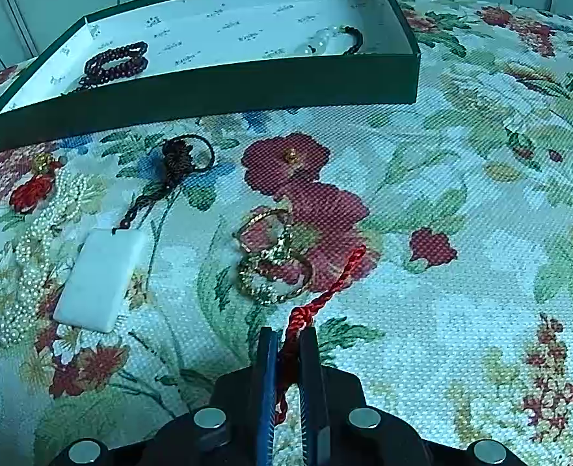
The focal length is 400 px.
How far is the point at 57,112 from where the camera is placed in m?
0.247

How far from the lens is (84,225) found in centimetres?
20.4

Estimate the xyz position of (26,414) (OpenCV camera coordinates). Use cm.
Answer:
(-11.5, 7.9, 13.6)

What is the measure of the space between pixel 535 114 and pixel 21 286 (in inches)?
12.64

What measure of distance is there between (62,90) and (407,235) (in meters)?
0.336

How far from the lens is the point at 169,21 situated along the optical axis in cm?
38.7

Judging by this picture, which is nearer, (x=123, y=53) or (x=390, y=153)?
(x=390, y=153)

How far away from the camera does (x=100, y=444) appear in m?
0.066

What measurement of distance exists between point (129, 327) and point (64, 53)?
0.346 metres

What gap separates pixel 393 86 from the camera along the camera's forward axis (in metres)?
0.226

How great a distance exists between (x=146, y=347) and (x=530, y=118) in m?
0.258

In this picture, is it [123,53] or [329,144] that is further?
[123,53]

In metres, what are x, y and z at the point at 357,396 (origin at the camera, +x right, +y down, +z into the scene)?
(0.017, 0.038, 0.088)

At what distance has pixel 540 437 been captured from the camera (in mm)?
110

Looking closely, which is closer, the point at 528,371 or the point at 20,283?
the point at 528,371

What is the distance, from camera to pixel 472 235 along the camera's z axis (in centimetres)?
16.9

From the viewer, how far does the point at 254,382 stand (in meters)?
0.093
